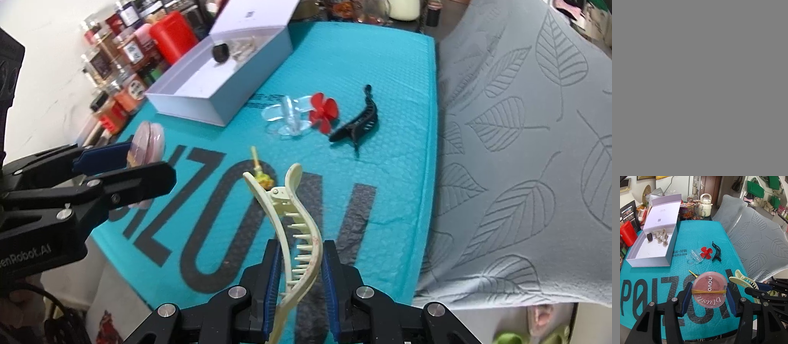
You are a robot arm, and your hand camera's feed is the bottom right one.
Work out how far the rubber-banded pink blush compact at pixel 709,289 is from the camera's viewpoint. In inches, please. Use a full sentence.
Measured from the camera, the rubber-banded pink blush compact at pixel 709,289 is 4.1 in away.
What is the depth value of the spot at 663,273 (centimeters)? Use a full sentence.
Relative to the camera, the spot at 663,273 sits at a depth of 27.1 cm.
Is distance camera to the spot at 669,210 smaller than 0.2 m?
No.
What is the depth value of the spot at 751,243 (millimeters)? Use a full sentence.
Seen from the camera, the spot at 751,243 lies at a depth of 390 mm.
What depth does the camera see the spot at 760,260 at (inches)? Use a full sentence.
The depth of the spot at 760,260 is 13.1 in.
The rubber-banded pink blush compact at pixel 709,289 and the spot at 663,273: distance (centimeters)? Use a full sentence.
The segment joining the rubber-banded pink blush compact at pixel 709,289 and the spot at 663,273 has a length of 23.4 cm.
